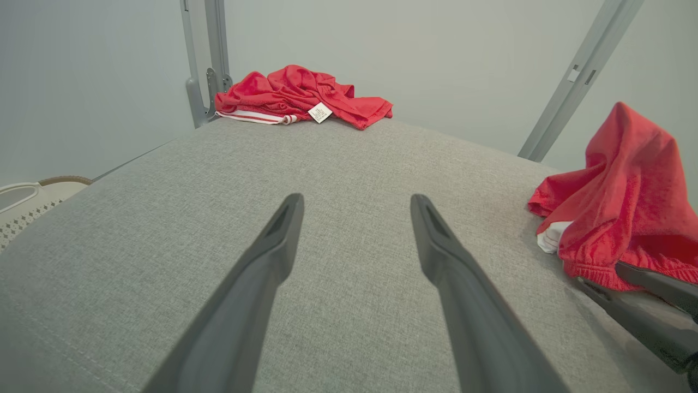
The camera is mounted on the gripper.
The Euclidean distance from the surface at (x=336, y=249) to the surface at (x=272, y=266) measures 16.0 centimetres.
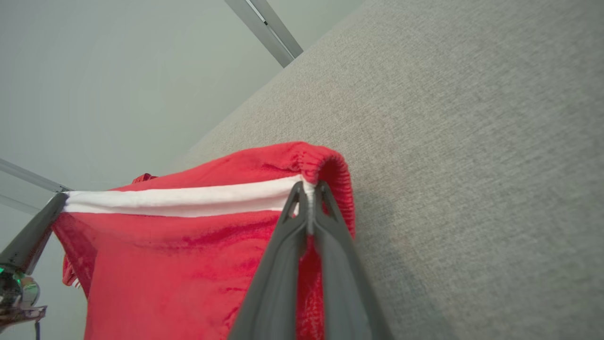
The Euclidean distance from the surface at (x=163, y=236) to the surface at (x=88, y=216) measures 11.2 centimetres.
